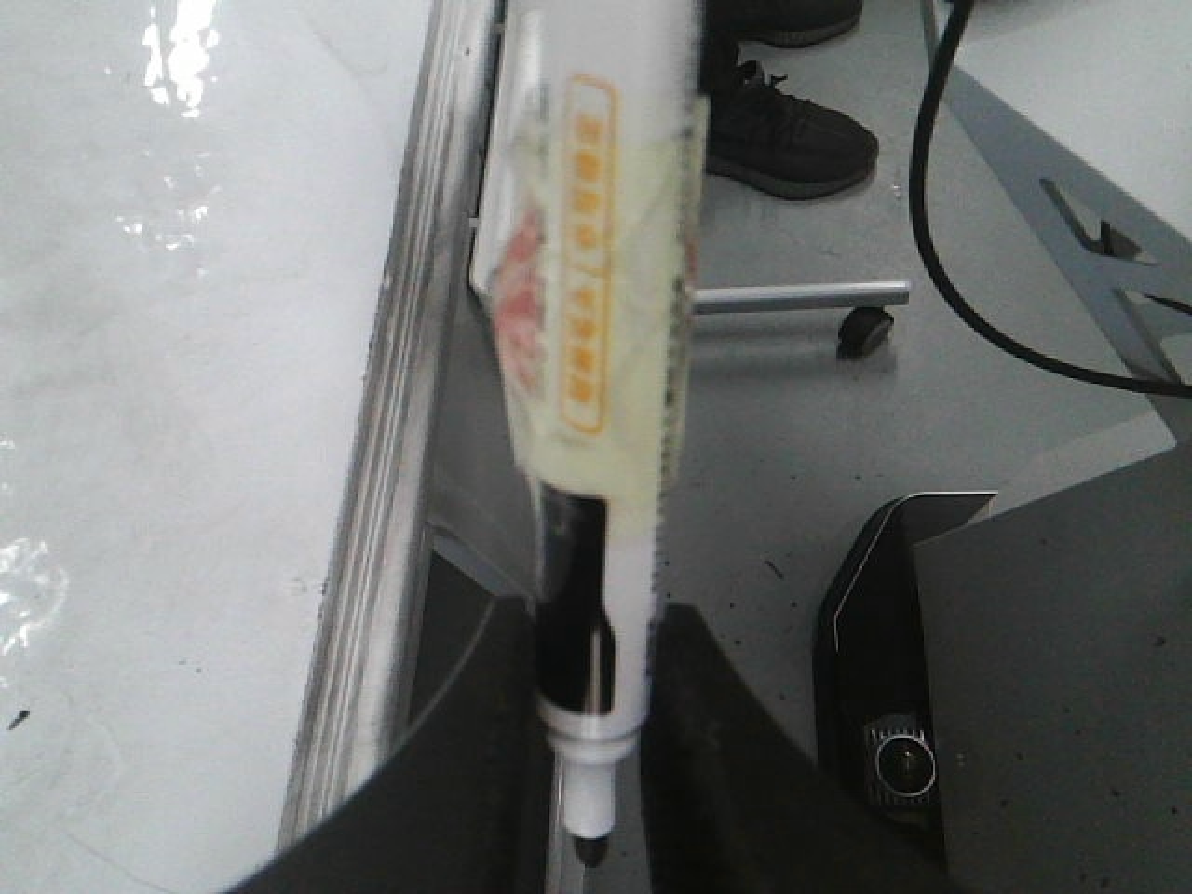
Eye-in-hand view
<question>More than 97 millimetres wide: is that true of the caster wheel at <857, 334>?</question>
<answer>No</answer>
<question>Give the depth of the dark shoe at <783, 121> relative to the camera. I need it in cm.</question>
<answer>Depth: 120.8 centimetres.</answer>
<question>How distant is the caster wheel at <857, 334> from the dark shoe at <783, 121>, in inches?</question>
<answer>Approximately 12.3 inches.</answer>
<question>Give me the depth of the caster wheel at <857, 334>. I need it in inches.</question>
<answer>Estimated at 43.6 inches.</answer>
